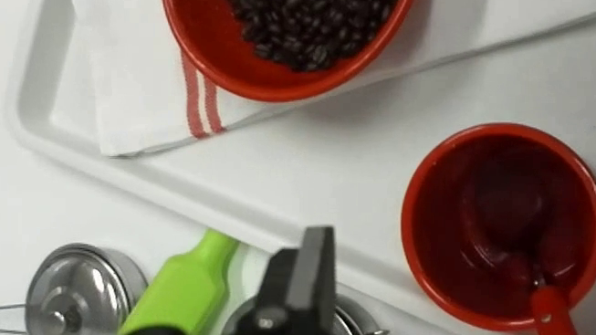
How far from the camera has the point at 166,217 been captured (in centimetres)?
47.2

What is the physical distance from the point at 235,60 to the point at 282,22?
39 mm

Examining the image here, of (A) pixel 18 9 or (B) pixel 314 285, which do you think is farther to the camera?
(A) pixel 18 9

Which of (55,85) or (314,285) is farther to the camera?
(55,85)

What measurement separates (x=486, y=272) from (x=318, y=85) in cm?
13.0

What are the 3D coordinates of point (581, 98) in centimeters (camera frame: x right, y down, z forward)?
(14.9, -3.7, 33.6)

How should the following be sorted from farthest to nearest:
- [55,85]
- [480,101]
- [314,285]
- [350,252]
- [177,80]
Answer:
[55,85] > [177,80] > [350,252] > [480,101] > [314,285]

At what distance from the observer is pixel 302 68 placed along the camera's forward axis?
0.396 meters

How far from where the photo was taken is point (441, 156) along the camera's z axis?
0.975 feet

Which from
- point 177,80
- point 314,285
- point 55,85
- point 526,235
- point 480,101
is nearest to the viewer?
point 314,285

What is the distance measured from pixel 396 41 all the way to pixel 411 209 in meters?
0.120

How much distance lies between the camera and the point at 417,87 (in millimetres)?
382

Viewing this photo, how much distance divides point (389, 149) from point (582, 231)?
0.404 feet

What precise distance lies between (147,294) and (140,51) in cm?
16.3

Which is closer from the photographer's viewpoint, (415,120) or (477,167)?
(477,167)

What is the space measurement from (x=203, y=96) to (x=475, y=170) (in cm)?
19.2

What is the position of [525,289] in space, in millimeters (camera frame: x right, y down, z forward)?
(111, 60, 316)

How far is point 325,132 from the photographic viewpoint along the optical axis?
1.352 feet

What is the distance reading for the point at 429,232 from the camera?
0.319 meters

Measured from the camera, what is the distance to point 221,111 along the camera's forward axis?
441mm

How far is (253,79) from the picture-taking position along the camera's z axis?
380mm

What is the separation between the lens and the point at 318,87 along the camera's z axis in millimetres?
347

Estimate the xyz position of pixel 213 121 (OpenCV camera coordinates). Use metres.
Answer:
(-0.054, -0.029, 0.445)
